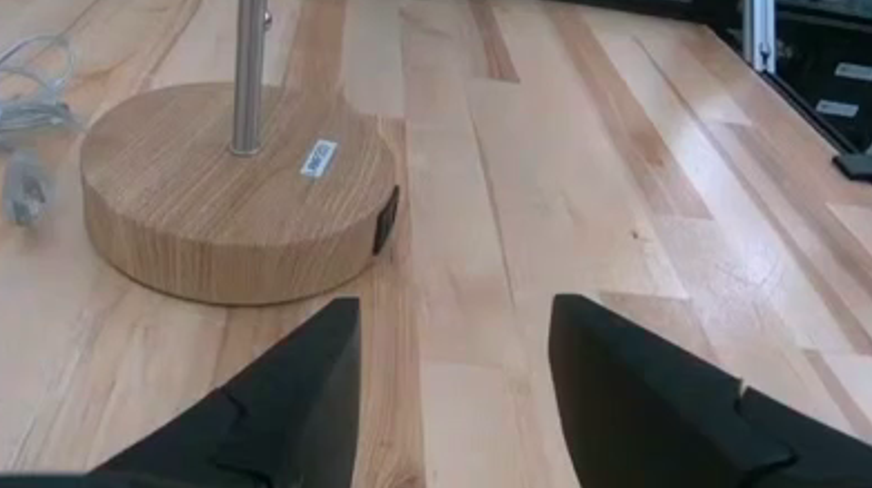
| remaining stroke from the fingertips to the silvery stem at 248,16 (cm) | 21 |
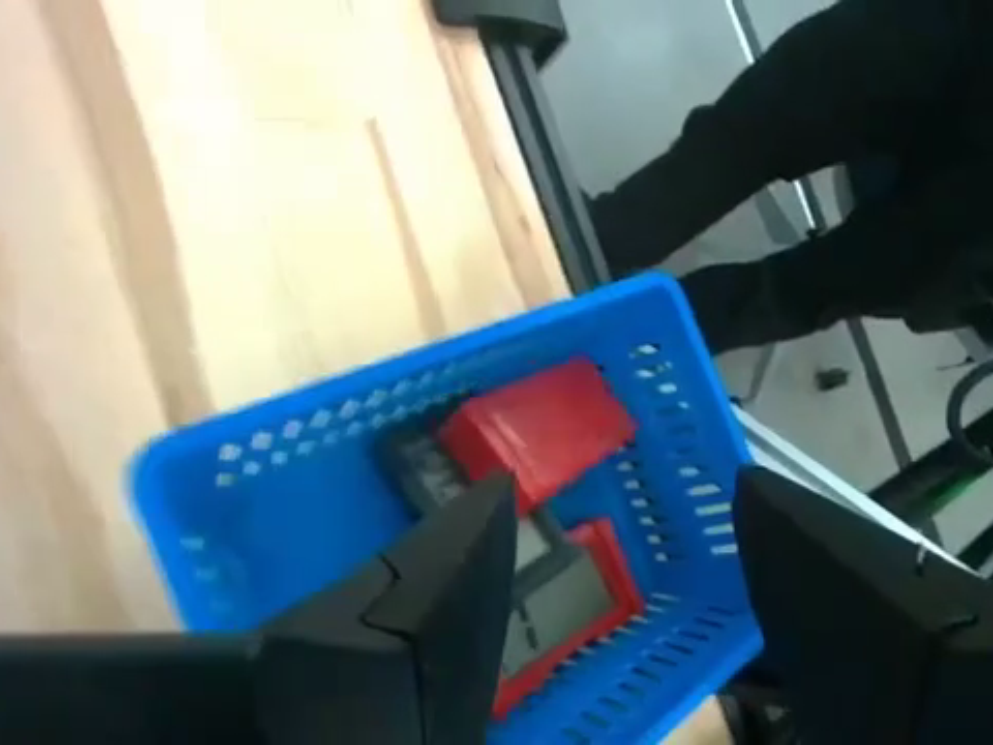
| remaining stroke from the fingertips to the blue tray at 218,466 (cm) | 4 |
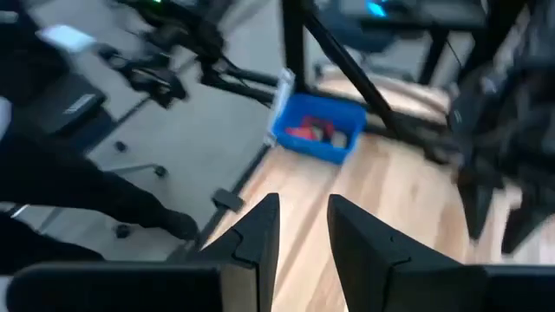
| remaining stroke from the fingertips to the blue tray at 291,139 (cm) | 41 |
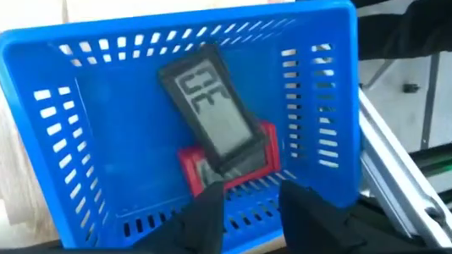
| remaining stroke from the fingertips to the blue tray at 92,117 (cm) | 6 |
